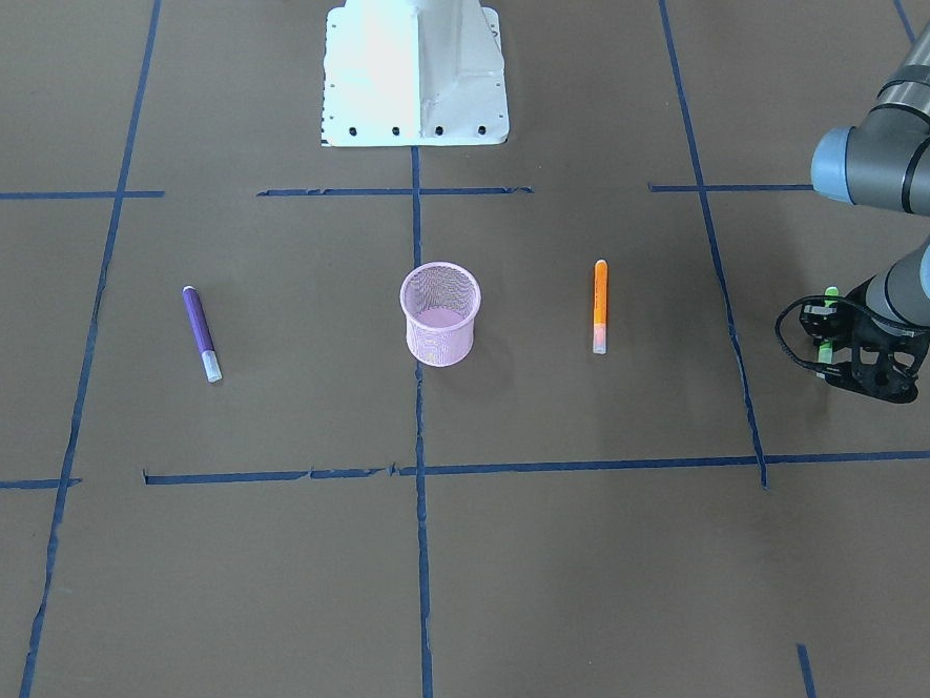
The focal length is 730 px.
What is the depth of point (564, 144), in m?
1.046
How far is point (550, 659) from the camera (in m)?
0.760
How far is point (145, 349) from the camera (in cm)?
88.2
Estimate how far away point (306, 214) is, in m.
0.974
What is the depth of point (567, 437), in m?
0.860
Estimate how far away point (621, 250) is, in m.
0.971
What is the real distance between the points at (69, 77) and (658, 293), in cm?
90.3
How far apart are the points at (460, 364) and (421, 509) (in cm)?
18.5
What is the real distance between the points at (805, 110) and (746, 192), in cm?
19.0
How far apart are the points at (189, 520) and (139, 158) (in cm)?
52.5
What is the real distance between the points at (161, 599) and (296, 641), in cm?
15.2
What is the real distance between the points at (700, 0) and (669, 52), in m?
0.133
